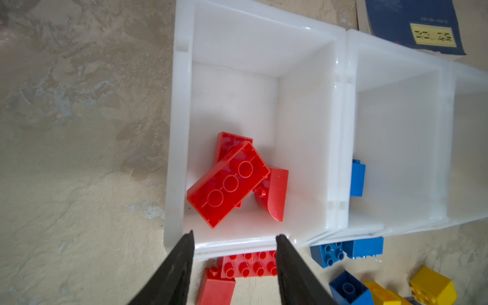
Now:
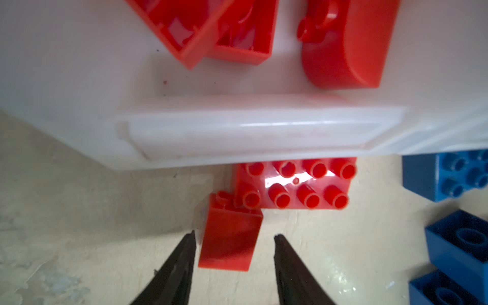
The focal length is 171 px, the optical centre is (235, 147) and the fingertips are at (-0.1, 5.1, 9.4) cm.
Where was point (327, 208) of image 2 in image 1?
[268, 275]
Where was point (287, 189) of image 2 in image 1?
[248, 265]
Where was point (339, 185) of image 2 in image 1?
[274, 261]
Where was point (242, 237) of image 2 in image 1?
[224, 296]
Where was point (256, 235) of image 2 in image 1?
[231, 294]
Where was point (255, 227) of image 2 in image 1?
[231, 289]
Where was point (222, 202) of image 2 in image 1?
[213, 274]
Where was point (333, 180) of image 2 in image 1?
[271, 259]
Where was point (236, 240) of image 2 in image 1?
[220, 298]
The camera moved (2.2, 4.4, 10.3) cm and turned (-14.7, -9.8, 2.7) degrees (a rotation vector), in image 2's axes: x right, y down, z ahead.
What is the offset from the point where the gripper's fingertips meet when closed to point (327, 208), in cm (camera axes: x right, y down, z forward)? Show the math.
In image 1: (268, 275)
Lens distortion: small
With the camera's turn undone = (268, 275) rotated by (14.7, 9.8, -2.7) degrees = (297, 219)
Parallax in x = 297 - 327 = -30 px
Pixels from centre = 297 - 235 = 62 px
Depth = (focal length * move right - pixels from centre * move ahead) / parallax = (171 * 2.2 - 62 * 10.3) / (-30) = (376.2 - 638.6) / (-30) = -262.4 / (-30) = 8.7 cm
Right of the camera ~ 4.7 cm
Down from the camera ~ 2.9 cm
From the fingertips = (right, down, depth) - fingertips = (4.7, 2.9, 8.7) - (-0.1, 5.1, 9.4) = (4.8, -2.2, -0.7) cm
Would closing now pinch that exact spot? no
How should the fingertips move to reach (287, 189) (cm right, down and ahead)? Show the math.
In image 1: (248, 265)
Lens distortion: small, but non-square pixels can throw off triangulation
Depth ~ 9.1 cm
Right of the camera = (x - centre x) * depth / focal length = (287 - 235) * 9.1 / 171 = 2.8 cm
Down from the camera = (y - centre y) * depth / focal length = (189 - 147) * 9.1 / 171 = 2.2 cm
From the fingertips = (right, down, depth) - fingertips = (2.8, 2.2, 9.1) - (-0.1, 5.1, 9.4) = (2.9, -2.9, -0.3) cm
Would closing now pinch that exact spot? no
